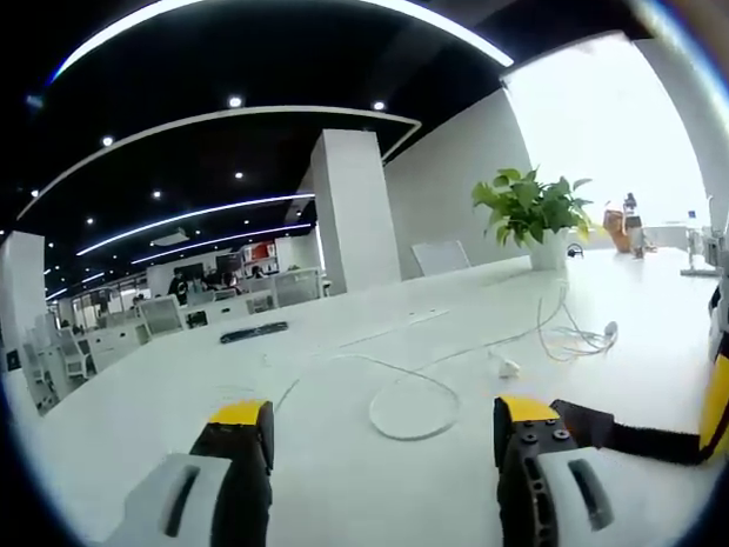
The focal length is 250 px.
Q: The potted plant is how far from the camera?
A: About 59.4 cm.
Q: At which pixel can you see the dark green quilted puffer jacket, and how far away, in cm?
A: No dark green quilted puffer jacket in view, so I can't say.
